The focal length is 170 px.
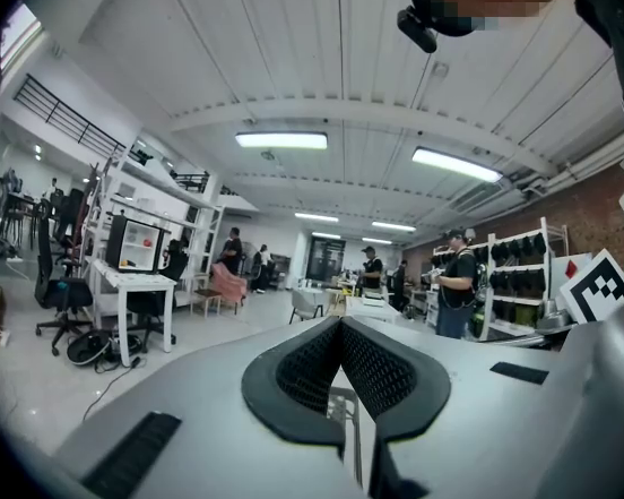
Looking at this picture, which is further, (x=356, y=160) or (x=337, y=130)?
(x=356, y=160)

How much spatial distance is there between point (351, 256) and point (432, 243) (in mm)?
2527

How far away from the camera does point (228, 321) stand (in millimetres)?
2540

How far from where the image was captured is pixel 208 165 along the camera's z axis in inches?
114.38

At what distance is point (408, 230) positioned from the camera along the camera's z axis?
4059 millimetres

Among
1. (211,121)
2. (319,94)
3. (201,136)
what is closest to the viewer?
(319,94)

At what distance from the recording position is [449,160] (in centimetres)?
129.0

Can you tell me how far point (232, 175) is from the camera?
11.801 ft

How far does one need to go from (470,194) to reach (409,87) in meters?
2.38

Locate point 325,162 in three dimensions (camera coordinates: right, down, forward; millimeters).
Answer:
(191, -1434, 2589)

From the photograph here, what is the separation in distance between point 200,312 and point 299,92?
334.2cm

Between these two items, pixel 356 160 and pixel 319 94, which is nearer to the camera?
pixel 319 94

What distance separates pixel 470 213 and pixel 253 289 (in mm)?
5749

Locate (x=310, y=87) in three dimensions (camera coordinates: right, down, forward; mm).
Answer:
(-67, -1583, 1271)

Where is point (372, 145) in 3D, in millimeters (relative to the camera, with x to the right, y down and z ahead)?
(784, -1391, 1936)

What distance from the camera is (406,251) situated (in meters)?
4.88

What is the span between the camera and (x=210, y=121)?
5.536 feet

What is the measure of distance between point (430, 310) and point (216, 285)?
477.6cm

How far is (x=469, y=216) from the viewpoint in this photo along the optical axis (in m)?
2.79

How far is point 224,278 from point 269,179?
220.9 centimetres

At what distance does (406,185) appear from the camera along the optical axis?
105.52 inches

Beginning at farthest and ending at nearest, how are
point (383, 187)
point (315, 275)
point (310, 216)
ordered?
point (315, 275) > point (310, 216) > point (383, 187)

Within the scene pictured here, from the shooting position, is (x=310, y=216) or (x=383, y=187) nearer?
(x=383, y=187)
